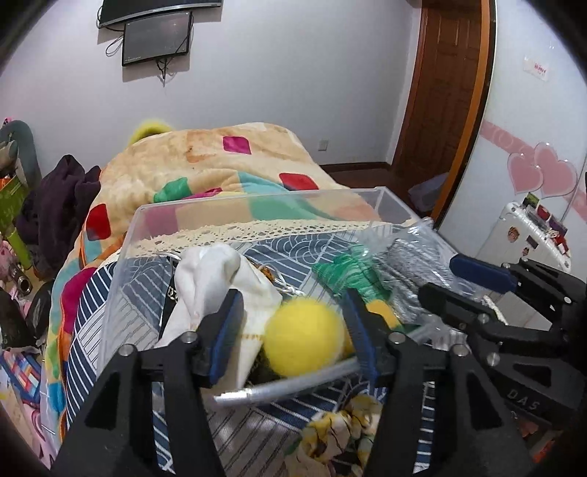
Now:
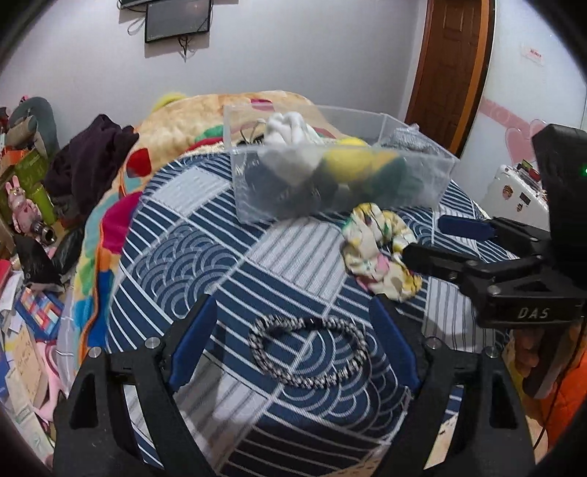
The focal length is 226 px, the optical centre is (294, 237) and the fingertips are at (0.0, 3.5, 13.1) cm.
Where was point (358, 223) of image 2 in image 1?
[302, 459]
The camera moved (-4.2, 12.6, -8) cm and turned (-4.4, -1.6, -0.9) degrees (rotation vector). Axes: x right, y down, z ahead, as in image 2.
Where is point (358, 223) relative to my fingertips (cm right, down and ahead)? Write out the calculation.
In image 1: (302, 459)
Lens distortion: too large to triangulate
Depth by eye ≈ 16.7 cm
Right of the camera ≈ 4.9 cm
Down from the camera ≈ -1.1 cm
From the fingertips = (right, down, depth) - fingertips = (4.9, -1.1, 16.7) - (0.0, 3.5, 13.1) = (4.9, -4.6, 3.6) cm
Is that point where the fingertips would close? no
